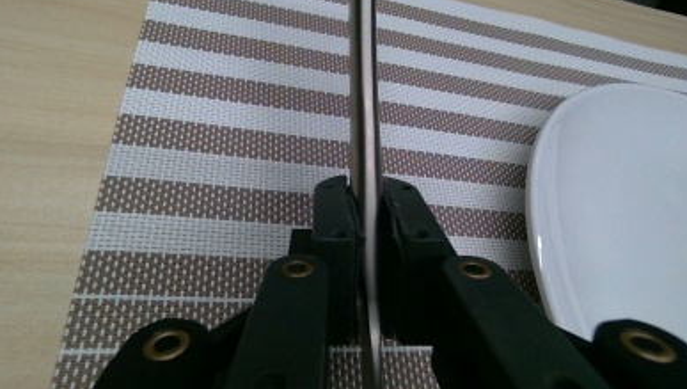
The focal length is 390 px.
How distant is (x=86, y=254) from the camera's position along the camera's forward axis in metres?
0.098

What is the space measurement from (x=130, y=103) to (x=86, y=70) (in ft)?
0.066

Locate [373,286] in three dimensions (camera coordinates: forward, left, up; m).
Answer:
(0.086, -0.007, -0.020)

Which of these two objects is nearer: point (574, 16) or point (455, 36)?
point (455, 36)

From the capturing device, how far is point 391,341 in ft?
0.354

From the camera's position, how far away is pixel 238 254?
10.9cm

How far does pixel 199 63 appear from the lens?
13.8 cm

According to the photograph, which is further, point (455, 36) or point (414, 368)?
point (455, 36)

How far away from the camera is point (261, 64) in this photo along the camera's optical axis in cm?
14.6

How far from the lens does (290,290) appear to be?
65mm

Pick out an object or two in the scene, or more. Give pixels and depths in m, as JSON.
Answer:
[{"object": "placemat", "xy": [224, 128], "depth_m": 0.128}, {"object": "thin blade", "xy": [364, 86], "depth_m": 0.090}, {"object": "plate", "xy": [622, 199], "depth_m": 0.159}]

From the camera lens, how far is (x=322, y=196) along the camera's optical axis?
0.092 meters

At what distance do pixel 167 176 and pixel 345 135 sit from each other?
6.2 cm

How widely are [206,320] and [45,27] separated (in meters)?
0.115

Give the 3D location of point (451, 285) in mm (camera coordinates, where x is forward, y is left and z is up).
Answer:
(68, -19, -16)

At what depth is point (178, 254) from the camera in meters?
0.104

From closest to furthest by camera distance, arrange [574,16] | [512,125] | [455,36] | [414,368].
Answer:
1. [414,368]
2. [512,125]
3. [455,36]
4. [574,16]

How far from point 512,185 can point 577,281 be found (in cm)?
4.1
